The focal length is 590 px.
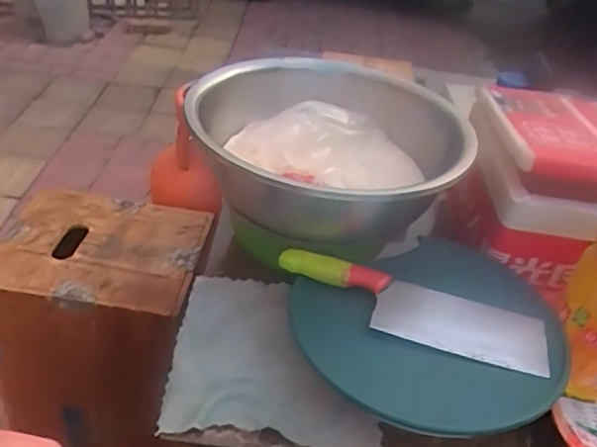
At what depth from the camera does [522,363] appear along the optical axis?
0.61m

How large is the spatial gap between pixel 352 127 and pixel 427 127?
4.45 inches

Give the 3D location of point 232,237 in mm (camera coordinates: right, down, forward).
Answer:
(-98, 21, 864)

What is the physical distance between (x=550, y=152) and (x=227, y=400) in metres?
0.49

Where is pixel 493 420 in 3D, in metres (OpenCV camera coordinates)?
(0.181, 0.184, 0.545)

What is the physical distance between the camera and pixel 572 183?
0.74m

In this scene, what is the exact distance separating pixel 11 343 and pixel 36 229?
17.6 centimetres

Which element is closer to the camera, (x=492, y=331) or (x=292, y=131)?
(x=492, y=331)

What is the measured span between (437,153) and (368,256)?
0.24 m

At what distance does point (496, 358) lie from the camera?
0.61 meters

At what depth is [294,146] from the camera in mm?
709

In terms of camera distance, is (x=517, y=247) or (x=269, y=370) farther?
(x=517, y=247)

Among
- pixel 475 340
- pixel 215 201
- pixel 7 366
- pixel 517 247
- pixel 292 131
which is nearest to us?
pixel 475 340

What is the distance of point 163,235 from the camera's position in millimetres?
953

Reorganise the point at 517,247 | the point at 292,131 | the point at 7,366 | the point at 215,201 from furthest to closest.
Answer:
the point at 215,201, the point at 7,366, the point at 517,247, the point at 292,131

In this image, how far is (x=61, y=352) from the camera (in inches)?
34.73

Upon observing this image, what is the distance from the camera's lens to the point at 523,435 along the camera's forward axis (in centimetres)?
64.5

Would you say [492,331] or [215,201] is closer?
[492,331]

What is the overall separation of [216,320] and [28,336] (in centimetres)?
35.4

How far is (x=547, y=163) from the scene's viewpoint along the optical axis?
734mm

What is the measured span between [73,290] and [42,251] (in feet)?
0.33

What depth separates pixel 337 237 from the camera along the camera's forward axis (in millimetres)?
728

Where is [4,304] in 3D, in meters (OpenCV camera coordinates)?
(-0.428, 0.117, 0.853)
